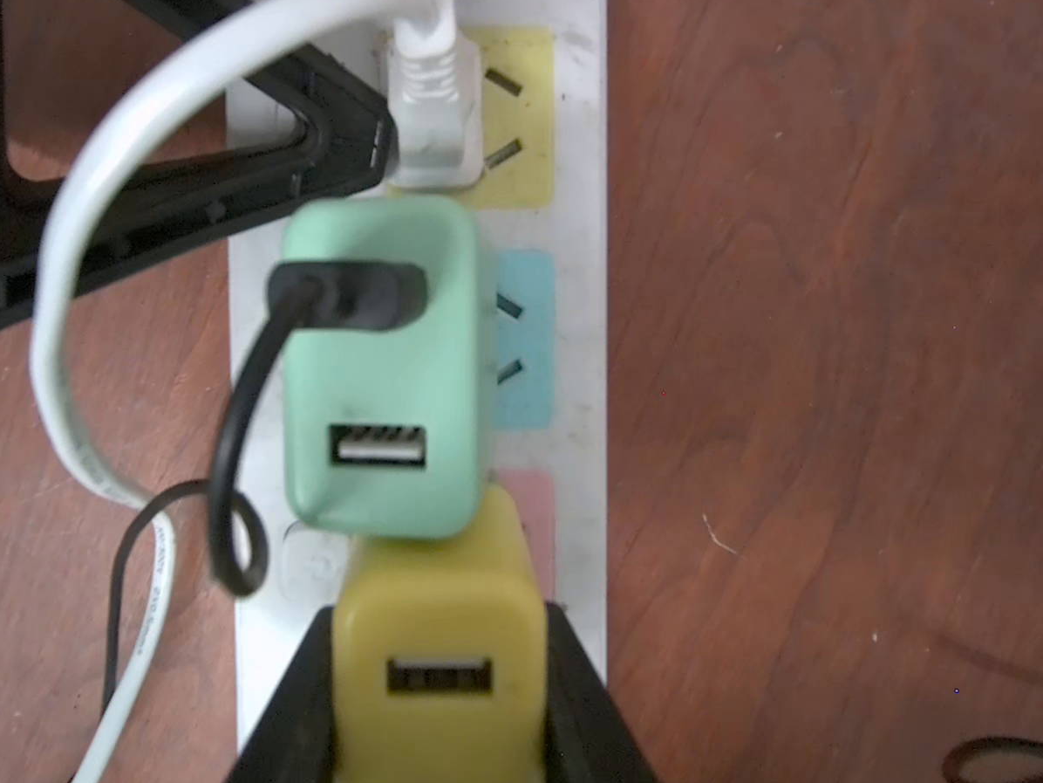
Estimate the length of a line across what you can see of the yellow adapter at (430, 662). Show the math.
Physical size ≈ 2.5 cm
Edge pixels: (332, 662), (545, 662)
Size in the image = 545 - 332 = 213 px
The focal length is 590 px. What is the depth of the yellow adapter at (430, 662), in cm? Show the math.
Depth = focal length · physical size / size in the image = 590 · 2.5 / 213 = 6.9 cm
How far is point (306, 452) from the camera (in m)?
0.072
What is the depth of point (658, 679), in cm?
15.1
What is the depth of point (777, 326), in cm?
14.9
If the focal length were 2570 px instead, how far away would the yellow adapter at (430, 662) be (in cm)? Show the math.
Depth = focal length · physical size / size in the image = 2570 · 2.5 / 213 = 30.2 cm
